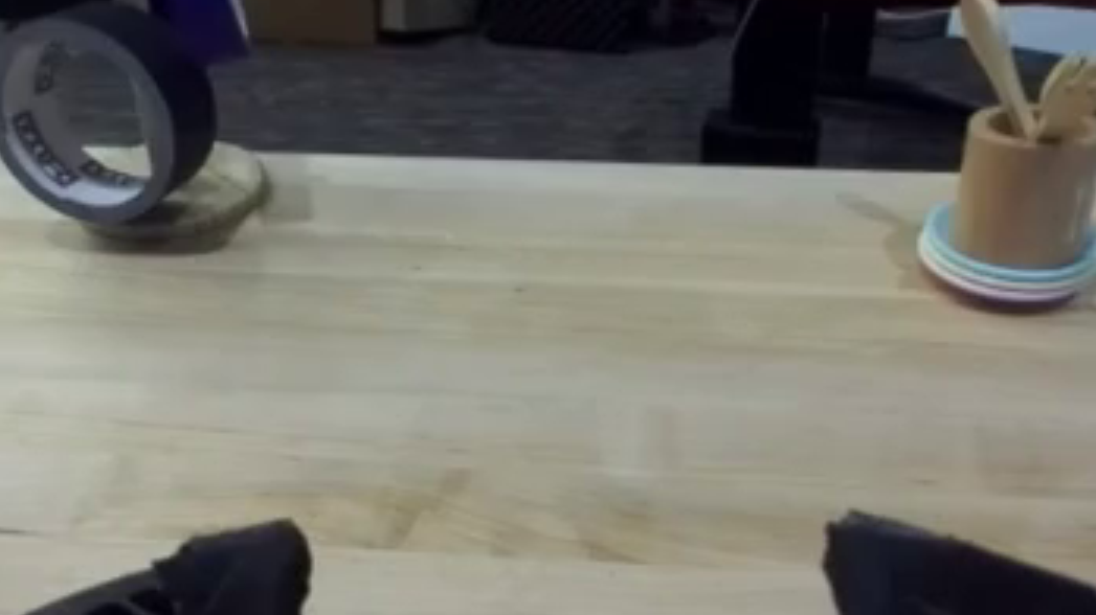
Input: To grasp the tape roll located at (76, 183), what opening width is needed?
A. 3.9 inches
B. 9.6 inches
C. 6.1 inches
D. 2.5 inches
Output: A. 3.9 inches
